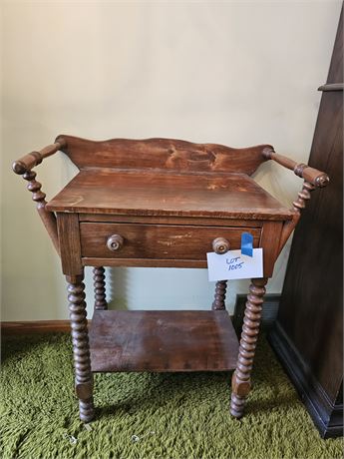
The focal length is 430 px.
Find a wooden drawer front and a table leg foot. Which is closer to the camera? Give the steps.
Wooden drawer front: pixel (158, 240), depth: about 95.6 cm
Table leg foot: pixel (81, 346), depth: about 106.9 cm
Comparison: 95.6 < 106.9
Answer: wooden drawer front
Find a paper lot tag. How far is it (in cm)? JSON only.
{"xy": [234, 265], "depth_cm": 97.1}
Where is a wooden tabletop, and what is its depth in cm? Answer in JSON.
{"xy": [169, 196], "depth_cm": 100.1}
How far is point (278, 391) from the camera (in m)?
1.276
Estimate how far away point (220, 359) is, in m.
1.201
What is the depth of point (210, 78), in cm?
118.0
